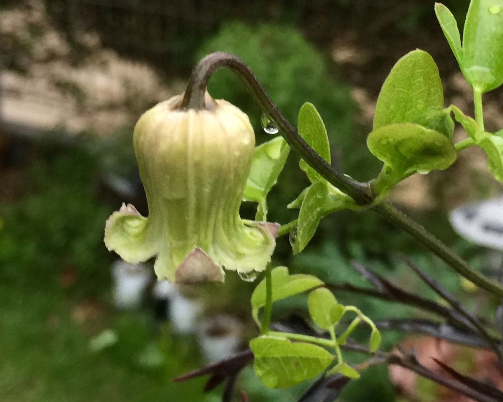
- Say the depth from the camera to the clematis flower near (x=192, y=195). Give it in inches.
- About 4.5 in.
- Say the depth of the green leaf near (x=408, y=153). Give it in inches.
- About 4.2 in.
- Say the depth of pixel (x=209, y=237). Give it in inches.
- About 4.8 in.
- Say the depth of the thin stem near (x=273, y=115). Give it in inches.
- About 4.1 in.
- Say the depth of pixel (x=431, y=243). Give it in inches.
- About 4.6 in.
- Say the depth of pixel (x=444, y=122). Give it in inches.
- About 4.2 in.
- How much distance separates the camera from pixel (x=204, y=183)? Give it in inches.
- About 4.4 in.
